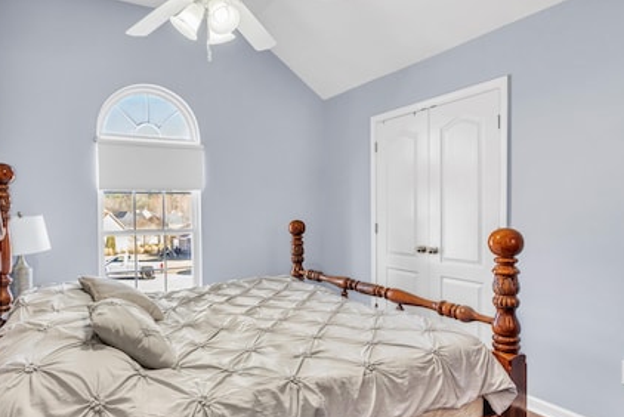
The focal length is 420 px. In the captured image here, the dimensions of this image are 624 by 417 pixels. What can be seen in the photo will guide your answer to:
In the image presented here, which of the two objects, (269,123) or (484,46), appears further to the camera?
(269,123)

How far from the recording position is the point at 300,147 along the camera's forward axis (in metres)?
4.50

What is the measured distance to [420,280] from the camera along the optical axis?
11.8 ft

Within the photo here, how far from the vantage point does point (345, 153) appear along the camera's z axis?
4.39 metres

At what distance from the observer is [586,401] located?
8.23 ft

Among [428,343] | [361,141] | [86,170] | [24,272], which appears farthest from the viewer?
[361,141]

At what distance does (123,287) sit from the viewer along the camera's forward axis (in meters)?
2.10

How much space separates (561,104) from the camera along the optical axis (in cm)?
265

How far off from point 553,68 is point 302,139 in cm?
243

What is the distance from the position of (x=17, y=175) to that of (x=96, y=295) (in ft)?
5.97

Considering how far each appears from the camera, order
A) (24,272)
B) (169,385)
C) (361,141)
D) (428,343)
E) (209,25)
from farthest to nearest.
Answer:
(361,141)
(24,272)
(209,25)
(428,343)
(169,385)

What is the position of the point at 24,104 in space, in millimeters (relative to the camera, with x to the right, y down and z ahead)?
(-2247, -811, 3137)

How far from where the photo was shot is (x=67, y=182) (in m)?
3.29

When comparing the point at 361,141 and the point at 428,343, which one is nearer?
the point at 428,343

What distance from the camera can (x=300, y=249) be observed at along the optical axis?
128 inches

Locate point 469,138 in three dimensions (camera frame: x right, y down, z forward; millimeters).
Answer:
(1153, -515, 3154)

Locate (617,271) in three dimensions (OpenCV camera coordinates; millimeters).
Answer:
(1686, 352, 2394)

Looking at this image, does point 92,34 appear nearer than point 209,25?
No

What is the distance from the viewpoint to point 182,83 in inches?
149

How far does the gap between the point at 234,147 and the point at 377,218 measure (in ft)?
5.09

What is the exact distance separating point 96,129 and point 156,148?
1.62 ft

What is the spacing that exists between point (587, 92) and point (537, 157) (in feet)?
1.47

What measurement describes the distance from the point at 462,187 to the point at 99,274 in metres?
3.01
